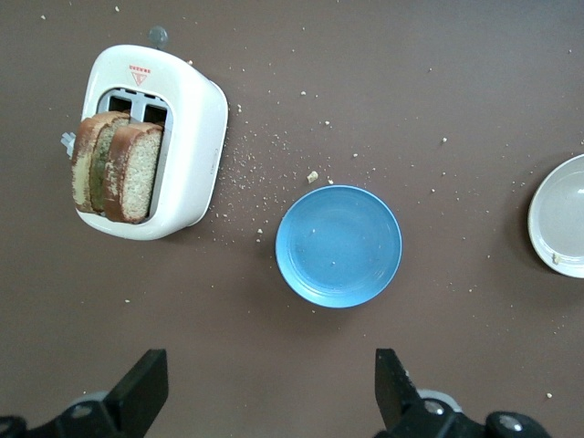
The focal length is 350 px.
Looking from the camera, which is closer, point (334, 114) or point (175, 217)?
point (175, 217)

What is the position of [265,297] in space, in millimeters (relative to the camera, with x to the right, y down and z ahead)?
(-49, 126, 595)

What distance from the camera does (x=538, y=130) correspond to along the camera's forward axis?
1.770 feet

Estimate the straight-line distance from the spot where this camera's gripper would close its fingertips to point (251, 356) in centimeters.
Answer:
48.6

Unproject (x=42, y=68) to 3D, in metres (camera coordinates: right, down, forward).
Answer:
(-0.390, -0.238, 0.542)

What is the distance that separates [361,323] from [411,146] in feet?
0.99

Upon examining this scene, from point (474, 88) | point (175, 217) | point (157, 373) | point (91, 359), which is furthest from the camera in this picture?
point (91, 359)

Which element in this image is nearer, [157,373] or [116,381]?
[157,373]

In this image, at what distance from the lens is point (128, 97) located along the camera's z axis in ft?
1.30

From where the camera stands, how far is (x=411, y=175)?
0.56m

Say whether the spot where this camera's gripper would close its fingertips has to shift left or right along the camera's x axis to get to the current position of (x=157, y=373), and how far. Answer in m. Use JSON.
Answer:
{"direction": "left", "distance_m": 0.045}

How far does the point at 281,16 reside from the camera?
52.2cm

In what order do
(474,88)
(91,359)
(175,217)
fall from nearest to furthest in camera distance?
(175,217) → (474,88) → (91,359)

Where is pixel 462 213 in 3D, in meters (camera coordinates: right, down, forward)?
(0.267, -0.015, 0.563)

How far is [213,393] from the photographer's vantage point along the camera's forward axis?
62.8 centimetres

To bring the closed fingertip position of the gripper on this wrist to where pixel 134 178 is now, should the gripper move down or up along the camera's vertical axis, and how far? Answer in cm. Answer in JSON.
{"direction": "up", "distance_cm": 10.8}

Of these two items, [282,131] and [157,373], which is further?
[282,131]

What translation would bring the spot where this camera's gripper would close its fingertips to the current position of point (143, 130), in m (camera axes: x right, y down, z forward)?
(-0.144, -0.157, 0.194)

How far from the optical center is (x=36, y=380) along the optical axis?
2.071ft

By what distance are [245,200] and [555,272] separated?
521mm

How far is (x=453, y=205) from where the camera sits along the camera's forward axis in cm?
56.1

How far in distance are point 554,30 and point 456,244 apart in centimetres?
34.4

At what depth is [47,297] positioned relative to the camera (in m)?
0.60

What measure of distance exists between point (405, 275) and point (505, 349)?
22.1cm

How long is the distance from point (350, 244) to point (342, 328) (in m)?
0.15

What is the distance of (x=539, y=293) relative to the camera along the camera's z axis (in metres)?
0.58

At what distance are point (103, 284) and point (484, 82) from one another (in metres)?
0.69
